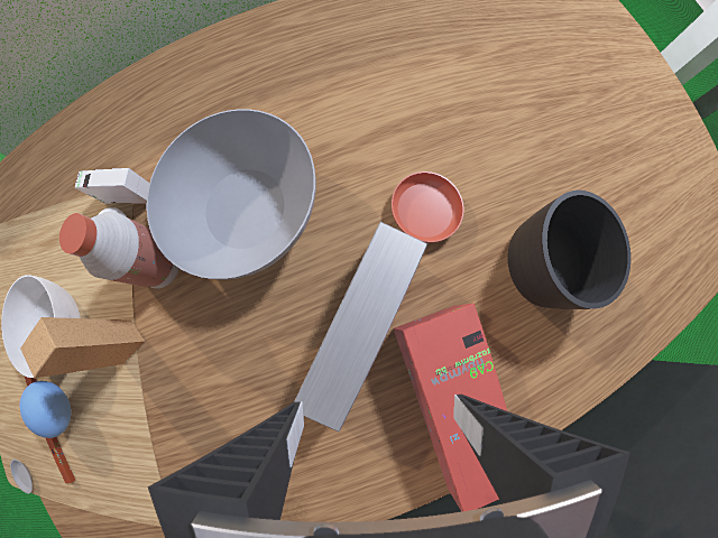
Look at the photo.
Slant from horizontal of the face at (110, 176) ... 0 deg
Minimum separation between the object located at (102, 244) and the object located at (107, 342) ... 41 millimetres
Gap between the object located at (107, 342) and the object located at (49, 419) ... 88 millimetres
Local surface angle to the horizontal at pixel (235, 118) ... 83 deg
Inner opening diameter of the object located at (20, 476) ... 49 millimetres
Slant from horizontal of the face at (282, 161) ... 45 deg
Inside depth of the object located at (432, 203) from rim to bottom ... 13 millimetres
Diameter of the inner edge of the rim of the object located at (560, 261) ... 97 millimetres
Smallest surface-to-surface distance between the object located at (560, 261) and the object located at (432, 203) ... 58 millimetres
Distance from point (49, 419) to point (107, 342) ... 144 millimetres
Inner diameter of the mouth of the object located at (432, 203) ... 68 millimetres
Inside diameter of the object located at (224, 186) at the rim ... 152 millimetres
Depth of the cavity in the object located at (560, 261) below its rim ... 75 millimetres
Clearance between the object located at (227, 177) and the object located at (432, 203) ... 74 millimetres
